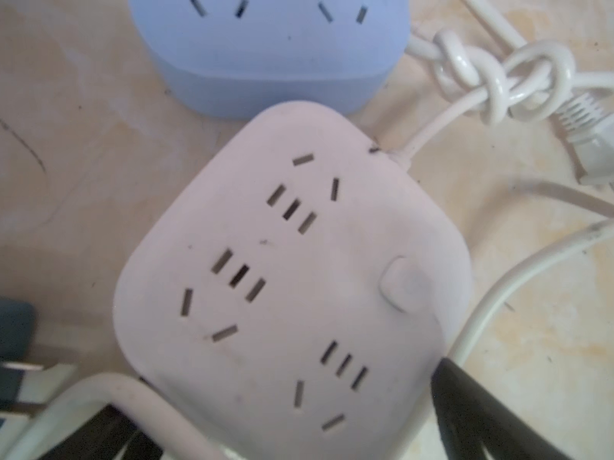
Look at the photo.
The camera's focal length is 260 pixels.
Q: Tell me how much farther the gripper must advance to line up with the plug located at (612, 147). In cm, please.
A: 6.6
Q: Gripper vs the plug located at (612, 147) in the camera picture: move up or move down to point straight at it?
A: up
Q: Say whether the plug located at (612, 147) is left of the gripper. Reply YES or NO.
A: NO.
